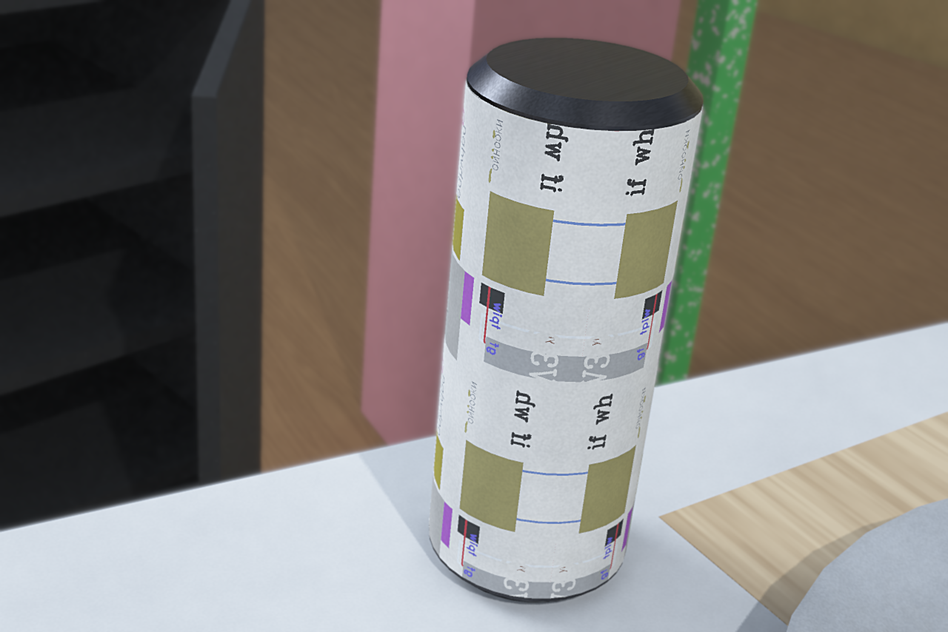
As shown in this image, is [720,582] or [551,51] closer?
[551,51]

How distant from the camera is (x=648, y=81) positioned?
0.937 feet

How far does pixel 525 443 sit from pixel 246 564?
0.08 meters

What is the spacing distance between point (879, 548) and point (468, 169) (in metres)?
0.15

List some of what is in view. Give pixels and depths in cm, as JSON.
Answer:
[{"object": "can", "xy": [556, 308], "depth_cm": 29.0}]

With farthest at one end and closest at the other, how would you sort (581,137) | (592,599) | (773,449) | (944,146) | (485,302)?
(944,146) → (773,449) → (592,599) → (485,302) → (581,137)

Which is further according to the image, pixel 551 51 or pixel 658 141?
pixel 551 51

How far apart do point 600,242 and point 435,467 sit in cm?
8.6

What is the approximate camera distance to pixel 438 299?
5.162 ft

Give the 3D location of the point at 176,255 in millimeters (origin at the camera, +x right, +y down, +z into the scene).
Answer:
(-274, -56, 1210)

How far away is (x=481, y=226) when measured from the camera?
0.955ft

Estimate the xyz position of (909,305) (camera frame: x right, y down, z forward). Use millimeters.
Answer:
(769, -19, 2316)

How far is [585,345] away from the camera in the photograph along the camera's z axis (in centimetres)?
29.4

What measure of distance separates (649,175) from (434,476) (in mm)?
104

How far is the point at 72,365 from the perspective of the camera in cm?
105.5

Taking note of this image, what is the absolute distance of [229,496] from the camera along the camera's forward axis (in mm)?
363

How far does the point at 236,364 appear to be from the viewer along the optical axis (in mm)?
936

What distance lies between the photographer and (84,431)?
1.22 m
